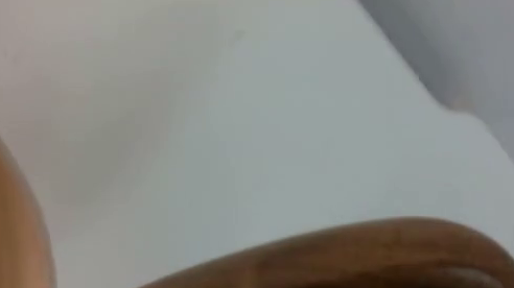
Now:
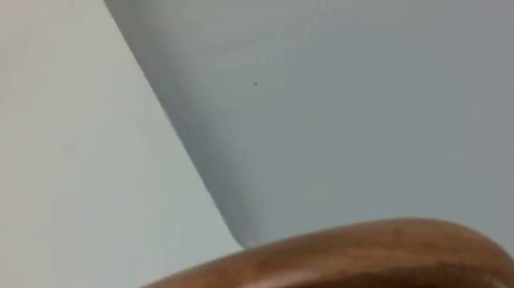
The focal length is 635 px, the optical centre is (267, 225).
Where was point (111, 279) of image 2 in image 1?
[300, 163]
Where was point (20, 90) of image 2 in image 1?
out of view
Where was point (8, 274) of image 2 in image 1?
[198, 175]
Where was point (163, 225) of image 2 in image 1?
[346, 96]
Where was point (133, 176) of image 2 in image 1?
[304, 49]
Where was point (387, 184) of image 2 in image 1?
out of view
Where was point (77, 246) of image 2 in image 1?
[260, 135]
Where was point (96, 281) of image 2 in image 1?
[286, 168]
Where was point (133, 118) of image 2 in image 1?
out of view
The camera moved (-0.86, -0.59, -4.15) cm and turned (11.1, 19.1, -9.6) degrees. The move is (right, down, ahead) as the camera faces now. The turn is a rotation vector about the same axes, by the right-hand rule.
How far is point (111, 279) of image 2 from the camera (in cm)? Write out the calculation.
Same point in image 1: (300, 163)
Lens distortion: small
Without the rotation = (300, 163) rotated by (-11.1, -19.1, 9.6) degrees = (84, 275)
Disparity in x = 84 - 111 = -27 px
Pixels from centre = 84 - 267 = -183 px
Depth = (focal length · move right - pixels from centre · move ahead) / disparity = (635 · (-0.86) - (-183) · (-4.15)) / (-27) = (-546.1 - 759.45) / (-27) = -1305.55 / (-27) = 48.4 cm
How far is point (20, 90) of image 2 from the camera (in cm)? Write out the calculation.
Same point in image 1: out of view, so can't triangulate
Depth by eye ≈ 43.6 cm
